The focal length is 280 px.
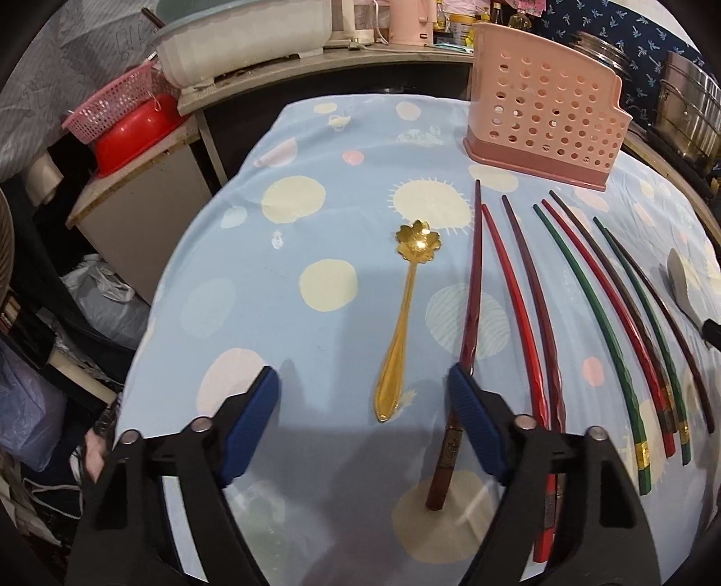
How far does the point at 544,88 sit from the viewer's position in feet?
0.509

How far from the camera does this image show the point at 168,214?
0.489 m

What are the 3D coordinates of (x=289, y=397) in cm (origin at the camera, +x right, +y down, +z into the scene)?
(-3.4, 4.9, 12.2)

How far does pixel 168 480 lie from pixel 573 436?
176 mm

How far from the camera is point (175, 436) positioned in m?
0.063

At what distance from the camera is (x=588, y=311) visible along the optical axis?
0.139 meters

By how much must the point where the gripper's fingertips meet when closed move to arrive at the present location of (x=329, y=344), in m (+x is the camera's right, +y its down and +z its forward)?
(-0.016, -0.009, 0.007)

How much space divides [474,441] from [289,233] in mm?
166

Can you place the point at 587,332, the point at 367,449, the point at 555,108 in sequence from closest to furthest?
1. the point at 367,449
2. the point at 587,332
3. the point at 555,108

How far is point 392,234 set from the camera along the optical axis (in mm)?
180

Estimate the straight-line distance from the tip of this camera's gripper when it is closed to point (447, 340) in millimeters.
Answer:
46

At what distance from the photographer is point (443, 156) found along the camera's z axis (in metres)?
0.240

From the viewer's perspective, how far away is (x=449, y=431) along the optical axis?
0.110 m

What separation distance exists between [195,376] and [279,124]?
0.328 metres

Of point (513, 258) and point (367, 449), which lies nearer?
point (367, 449)

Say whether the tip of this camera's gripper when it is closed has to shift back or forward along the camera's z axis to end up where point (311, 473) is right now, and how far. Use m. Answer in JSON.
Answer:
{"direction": "back", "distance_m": 0.029}

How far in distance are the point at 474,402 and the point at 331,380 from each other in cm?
6.7

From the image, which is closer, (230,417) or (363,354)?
(230,417)

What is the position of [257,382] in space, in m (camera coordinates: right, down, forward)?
(-0.041, 0.035, 0.101)

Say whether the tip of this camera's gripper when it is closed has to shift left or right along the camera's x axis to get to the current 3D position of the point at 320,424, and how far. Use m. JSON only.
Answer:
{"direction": "left", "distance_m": 0.018}

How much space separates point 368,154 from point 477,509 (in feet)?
0.906

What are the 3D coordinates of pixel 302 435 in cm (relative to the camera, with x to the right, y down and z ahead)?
(-2.7, 6.4, 11.2)

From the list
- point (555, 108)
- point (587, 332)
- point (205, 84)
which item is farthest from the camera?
point (205, 84)

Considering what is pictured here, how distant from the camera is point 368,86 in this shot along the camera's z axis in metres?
0.593

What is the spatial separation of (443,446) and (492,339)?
0.062 m

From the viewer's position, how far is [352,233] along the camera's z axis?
0.181 metres

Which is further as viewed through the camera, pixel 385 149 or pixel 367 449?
pixel 385 149
